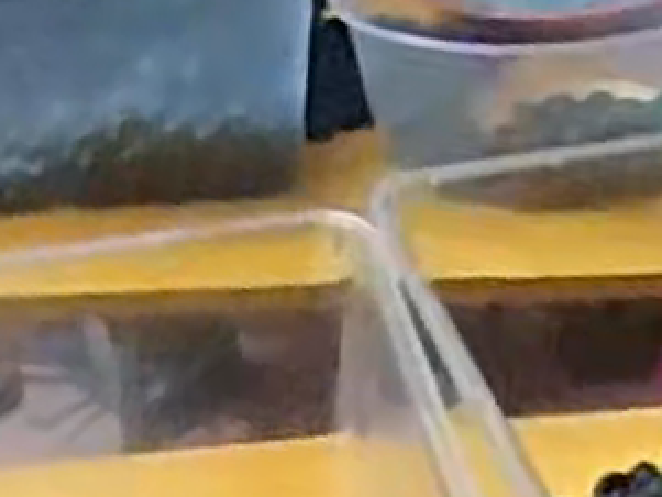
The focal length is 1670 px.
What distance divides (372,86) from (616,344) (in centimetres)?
61.9

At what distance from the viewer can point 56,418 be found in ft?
5.481

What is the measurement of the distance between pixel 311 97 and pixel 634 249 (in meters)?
0.198

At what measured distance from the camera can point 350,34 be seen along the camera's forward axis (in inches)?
37.87

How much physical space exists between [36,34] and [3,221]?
113mm

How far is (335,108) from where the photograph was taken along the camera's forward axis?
973mm

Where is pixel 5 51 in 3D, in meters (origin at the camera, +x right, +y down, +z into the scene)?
(-0.192, -0.117, 0.977)

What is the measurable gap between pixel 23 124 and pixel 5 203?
0.072 metres

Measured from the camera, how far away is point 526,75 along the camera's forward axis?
1042 millimetres

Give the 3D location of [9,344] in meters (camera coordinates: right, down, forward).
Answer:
(-0.322, 0.097, 1.661)

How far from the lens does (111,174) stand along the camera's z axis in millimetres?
935

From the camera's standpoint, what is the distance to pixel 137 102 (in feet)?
3.014

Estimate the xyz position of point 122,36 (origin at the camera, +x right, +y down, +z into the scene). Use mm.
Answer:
(-125, -128, 999)

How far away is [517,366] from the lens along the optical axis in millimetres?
1515

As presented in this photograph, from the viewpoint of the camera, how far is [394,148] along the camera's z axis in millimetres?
973

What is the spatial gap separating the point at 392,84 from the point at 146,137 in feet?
0.490

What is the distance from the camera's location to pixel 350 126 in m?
0.977
